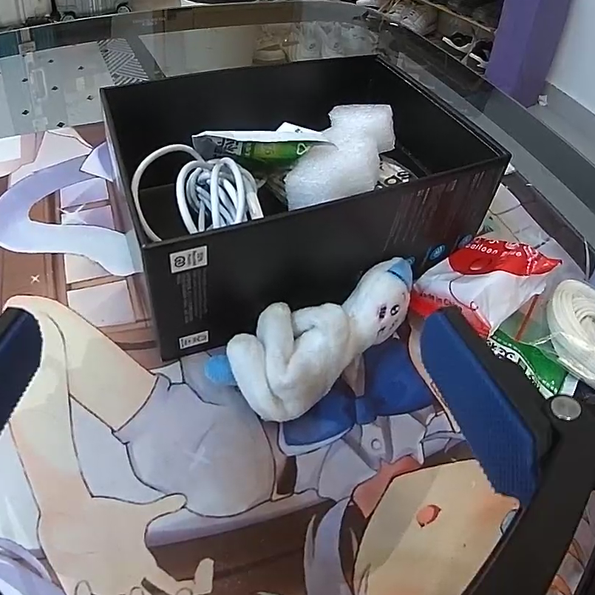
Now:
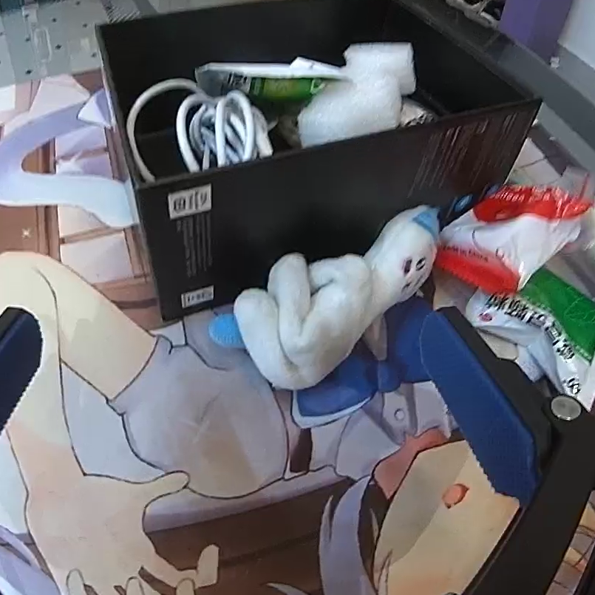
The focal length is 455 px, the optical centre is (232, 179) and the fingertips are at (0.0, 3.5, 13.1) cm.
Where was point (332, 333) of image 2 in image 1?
[313, 372]
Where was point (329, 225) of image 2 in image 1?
[311, 276]
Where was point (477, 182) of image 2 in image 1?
[448, 235]
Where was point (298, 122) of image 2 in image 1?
[284, 182]
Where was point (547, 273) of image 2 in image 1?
[515, 321]
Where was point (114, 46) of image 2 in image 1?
[119, 110]
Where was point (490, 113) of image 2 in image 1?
[459, 173]
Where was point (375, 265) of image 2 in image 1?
[352, 312]
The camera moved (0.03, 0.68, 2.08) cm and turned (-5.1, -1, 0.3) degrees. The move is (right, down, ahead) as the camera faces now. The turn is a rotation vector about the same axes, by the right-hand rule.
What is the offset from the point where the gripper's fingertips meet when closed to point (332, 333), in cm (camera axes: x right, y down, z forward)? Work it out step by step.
Match in image 1: (313, 372)
Lens distortion: large, but it has little effect on this depth
Without the rotation = (313, 372) rotated by (5.1, 1, -0.3) degrees = (319, 326)
Shift in x = 319 - 332 = -13 px
Pixels from centre = 319 - 232 = 87 px
Depth = (focal length * move right - pixels from centre * move ahead) / shift = (455 * 0.03 - 87 * 2.08) / (-13) = (13.65 - 180.96) / (-13) = -167.31 / (-13) = 12.9 cm
Right of the camera ≈ 3.0 cm
Down from the camera ≈ 4.6 cm
Offset = (right, down, depth) - fingertips = (3.0, 4.6, 12.9) - (0.0, 3.5, 13.1) = (3.0, 1.1, -0.2) cm
Between the fingers? maybe
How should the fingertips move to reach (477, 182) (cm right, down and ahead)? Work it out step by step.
Match in image 1: (448, 235)
Lens distortion: too large to triangulate
Depth ≈ 18.7 cm
Right of the camera ≈ 11.2 cm
Down from the camera ≈ 0.2 cm
Offset = (right, down, depth) - fingertips = (11.2, 0.2, 18.7) - (0.0, 3.5, 13.1) = (11.2, -3.3, 5.6) cm
Between the fingers? no
